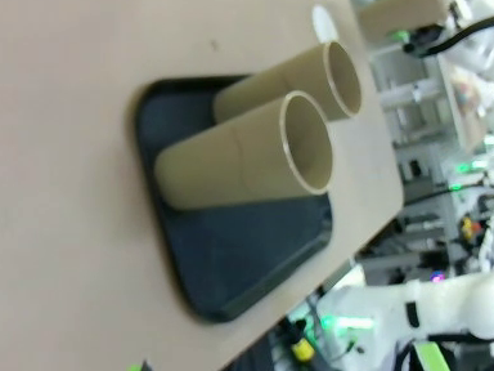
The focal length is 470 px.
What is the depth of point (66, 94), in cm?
38.2
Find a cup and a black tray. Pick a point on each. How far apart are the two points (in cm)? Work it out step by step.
Cup: at (272, 153), depth ≈ 35.3 cm
Black tray: at (232, 251), depth ≈ 52.0 cm
Difference in the image plane ≈ 10.1 cm
Depth difference = 52.0 - 35.3 = 16.7 cm
Total distance = √(difference in the image plane² + depth difference²) = √(10.1² + 16.7²) = 19.5 cm
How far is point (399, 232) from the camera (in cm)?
250.9
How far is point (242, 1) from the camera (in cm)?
63.7
